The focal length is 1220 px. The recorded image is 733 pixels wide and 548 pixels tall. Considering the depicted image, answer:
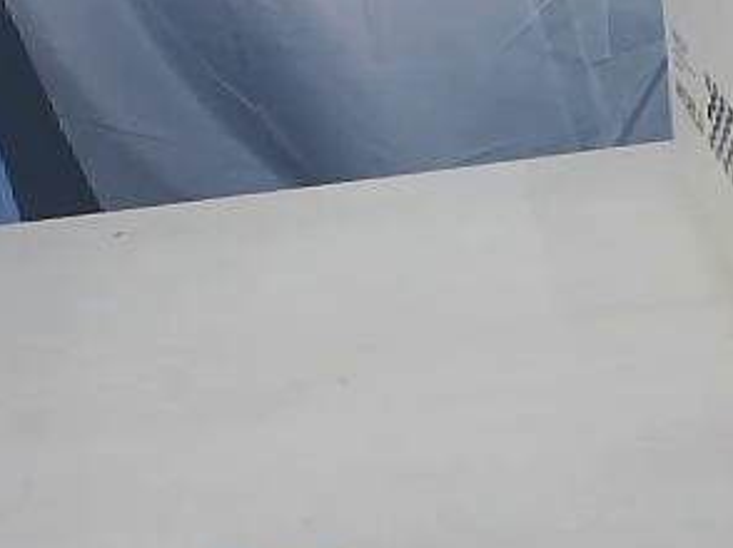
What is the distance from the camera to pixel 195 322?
0.576 m

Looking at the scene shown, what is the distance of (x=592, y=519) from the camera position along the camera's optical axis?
1.372 ft

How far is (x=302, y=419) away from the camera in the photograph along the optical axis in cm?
49.1

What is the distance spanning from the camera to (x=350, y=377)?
1.687 ft

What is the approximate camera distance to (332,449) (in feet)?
1.547

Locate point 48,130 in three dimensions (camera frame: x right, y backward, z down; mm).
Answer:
(-263, -1006, -119)

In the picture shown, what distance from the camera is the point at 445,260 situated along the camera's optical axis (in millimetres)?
597

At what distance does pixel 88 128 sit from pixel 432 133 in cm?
29.0

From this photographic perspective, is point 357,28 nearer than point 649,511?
No

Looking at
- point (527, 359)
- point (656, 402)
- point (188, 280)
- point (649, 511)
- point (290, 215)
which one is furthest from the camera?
point (290, 215)

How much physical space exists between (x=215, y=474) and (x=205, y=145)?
1.686ft

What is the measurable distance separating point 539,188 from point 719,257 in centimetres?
11.9

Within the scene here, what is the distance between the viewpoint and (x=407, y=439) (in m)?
0.470

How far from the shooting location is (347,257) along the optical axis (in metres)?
0.614

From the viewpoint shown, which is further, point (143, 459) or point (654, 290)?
point (654, 290)

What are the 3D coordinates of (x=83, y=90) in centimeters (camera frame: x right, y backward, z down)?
(-22.3, -95.8, -14.4)

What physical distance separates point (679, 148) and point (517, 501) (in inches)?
9.56

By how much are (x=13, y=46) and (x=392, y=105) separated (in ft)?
1.058

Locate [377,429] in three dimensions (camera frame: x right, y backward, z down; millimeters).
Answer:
(4, -479, 61)

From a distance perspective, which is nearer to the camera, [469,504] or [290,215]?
[469,504]

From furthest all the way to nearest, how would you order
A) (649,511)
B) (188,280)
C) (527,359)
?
(188,280), (527,359), (649,511)

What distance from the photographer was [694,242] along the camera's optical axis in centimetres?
57.9

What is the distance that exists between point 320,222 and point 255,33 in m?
0.264
